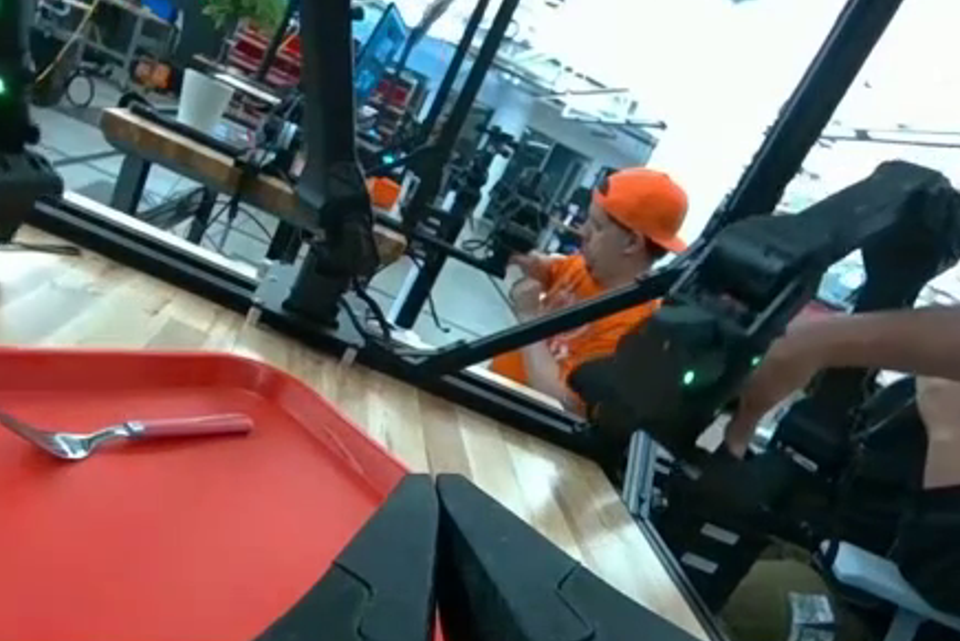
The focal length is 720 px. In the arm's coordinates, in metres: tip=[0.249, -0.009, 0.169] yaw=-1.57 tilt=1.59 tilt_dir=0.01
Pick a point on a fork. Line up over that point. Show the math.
Fork: pixel (117, 432)
Going straight down, the gripper lands: below the image
Gap right in the image ~ -0.110 m
Gap up in the image ~ 0.308 m
Image right, in the arm's axes = (cos(yaw), sin(yaw)) = (cos(-1.57), sin(-1.57)) = (0.001, -1.000)
Image up, in the arm's axes = (-sin(yaw), cos(yaw)) = (1.000, 0.001)
Move = gap right * image right + gap up * image up = -0.110 * (0.001, -1.000) + 0.308 * (1.000, 0.001) = (0.308, 0.110) m
Target = tip + move = (0.249, -0.009) + (0.308, 0.110) = (0.557, 0.101) m
Length of the move = sqrt(0.308**2 + 0.110**2) = 0.327 m
Lined up already (within 0.02 m)? 0.327 >= 0.02, so no
